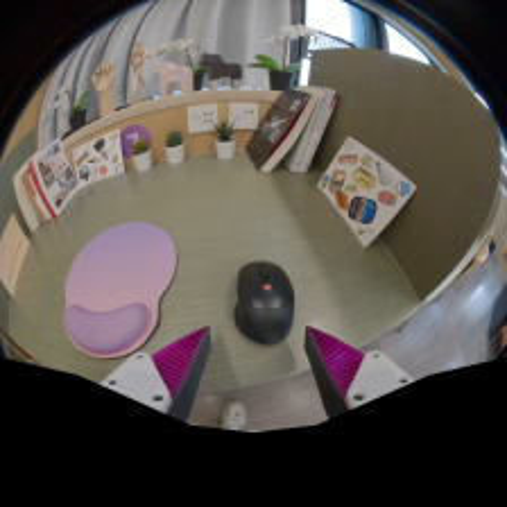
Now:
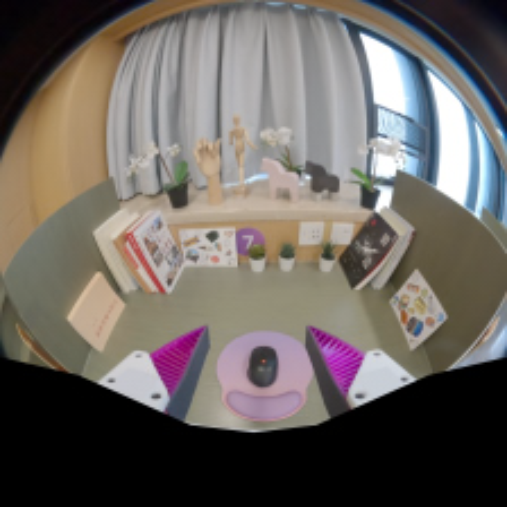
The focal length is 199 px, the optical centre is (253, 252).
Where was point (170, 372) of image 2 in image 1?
on the gripper
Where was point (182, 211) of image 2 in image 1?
[77, 132]
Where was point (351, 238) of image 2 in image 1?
[258, 121]
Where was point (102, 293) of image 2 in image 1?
[13, 234]
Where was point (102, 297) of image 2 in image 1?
[12, 237]
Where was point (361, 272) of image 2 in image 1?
[268, 149]
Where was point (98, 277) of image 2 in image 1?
[11, 219]
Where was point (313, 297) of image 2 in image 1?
[200, 181]
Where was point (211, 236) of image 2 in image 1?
[98, 145]
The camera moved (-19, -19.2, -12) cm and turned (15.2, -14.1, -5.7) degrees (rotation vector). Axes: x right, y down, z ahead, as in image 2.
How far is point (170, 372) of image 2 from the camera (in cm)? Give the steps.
In image 1: it moves with the camera, so can't triangulate
Estimated depth ≈ 8.7 cm
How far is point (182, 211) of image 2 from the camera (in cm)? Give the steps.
In image 1: (77, 132)
Lens distortion: too large to triangulate
Estimated depth ≈ 68.2 cm
